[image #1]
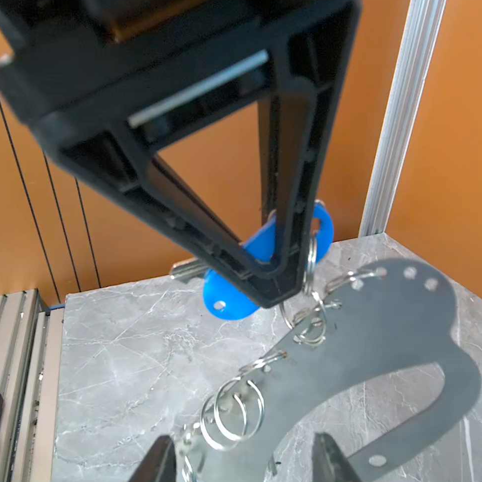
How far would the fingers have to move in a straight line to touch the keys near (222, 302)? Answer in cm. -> Approx. 4.1 centimeters.
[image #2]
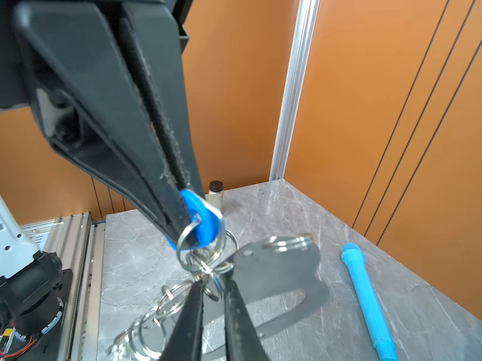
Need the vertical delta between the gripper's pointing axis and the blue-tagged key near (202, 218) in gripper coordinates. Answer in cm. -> Up: 4.2 centimeters.
